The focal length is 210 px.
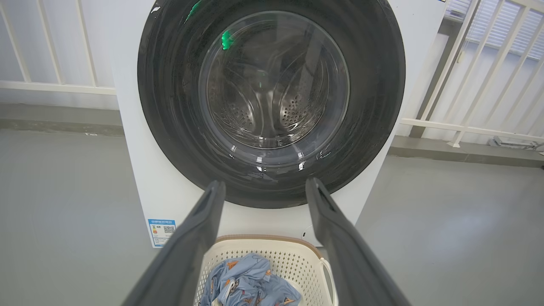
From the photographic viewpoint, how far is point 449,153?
1240 millimetres

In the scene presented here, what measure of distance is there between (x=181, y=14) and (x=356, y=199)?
53.3cm

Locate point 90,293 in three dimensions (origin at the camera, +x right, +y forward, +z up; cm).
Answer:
(-39.4, 44.1, -32.0)

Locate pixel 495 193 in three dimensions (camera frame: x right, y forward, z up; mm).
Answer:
(1161, 1039, -238)

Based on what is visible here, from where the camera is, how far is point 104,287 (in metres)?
0.457

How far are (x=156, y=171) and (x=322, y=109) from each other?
37.3 centimetres

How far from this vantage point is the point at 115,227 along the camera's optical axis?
0.601 m

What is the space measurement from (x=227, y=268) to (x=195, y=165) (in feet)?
0.766

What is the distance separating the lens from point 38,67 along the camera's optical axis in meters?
0.954

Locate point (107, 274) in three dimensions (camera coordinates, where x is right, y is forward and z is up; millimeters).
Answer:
(-384, 482, -300)

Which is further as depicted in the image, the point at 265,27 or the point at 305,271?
the point at 305,271

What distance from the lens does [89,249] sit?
53.0cm

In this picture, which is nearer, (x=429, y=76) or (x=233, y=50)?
(x=233, y=50)

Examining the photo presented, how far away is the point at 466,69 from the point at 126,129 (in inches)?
61.70

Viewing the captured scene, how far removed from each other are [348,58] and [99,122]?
49.04 inches

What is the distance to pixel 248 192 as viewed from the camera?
0.452 m

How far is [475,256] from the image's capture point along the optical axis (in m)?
0.671

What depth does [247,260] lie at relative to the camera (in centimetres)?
46.6

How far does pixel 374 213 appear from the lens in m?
0.810

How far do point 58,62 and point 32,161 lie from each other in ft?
1.594

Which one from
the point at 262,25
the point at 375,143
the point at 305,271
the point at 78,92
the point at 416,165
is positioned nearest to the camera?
the point at 262,25

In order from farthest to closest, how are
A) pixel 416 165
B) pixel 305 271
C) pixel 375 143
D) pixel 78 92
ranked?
pixel 416 165 → pixel 78 92 → pixel 305 271 → pixel 375 143

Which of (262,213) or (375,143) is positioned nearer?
(375,143)
